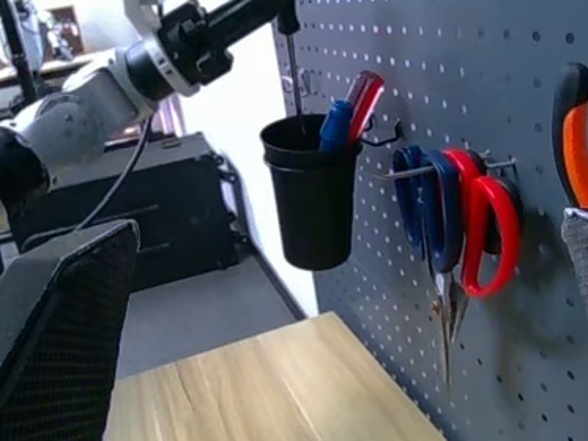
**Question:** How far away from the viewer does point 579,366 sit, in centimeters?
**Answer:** 35.3

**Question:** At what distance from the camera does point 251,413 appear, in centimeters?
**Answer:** 63.6

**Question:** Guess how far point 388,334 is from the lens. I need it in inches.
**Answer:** 25.8

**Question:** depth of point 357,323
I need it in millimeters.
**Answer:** 749

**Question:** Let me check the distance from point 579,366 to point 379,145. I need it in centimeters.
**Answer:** 21.5

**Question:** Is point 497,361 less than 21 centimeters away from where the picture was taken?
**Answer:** no

